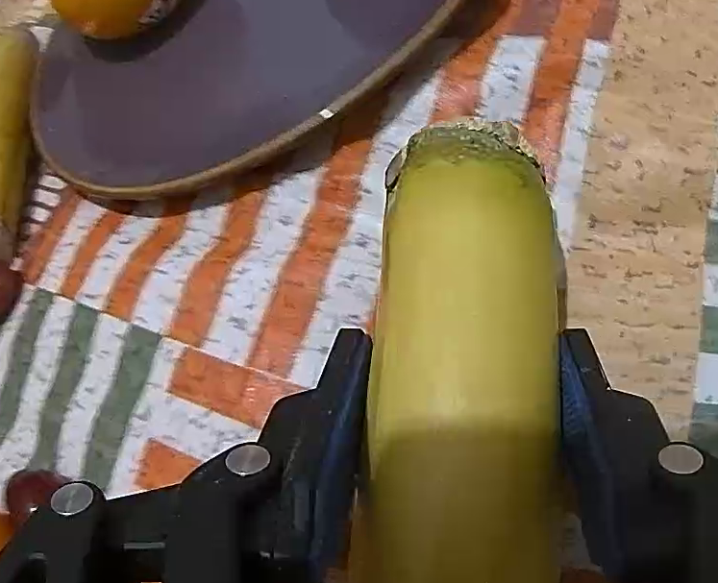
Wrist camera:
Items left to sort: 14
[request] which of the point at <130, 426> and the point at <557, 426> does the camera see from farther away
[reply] point at <130, 426>
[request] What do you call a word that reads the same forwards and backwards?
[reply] A palindrome
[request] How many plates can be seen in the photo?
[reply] There is one plate in view.
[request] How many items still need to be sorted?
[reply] 14 items
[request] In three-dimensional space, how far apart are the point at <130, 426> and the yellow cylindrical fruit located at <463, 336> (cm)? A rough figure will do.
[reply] 9
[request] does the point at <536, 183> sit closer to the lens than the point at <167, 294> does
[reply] yes
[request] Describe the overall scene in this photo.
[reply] A black gripper is holding a long yellow object with a rough, greenish tip. Beneath it is a patterned cloth with orange, white, green and tan areas. A dark purplish plate with a round orange-yellow item on it sits at the top left, and a few other items are partly in view along the left side.
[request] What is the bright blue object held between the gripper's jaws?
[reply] It's yellow, not bright blue.
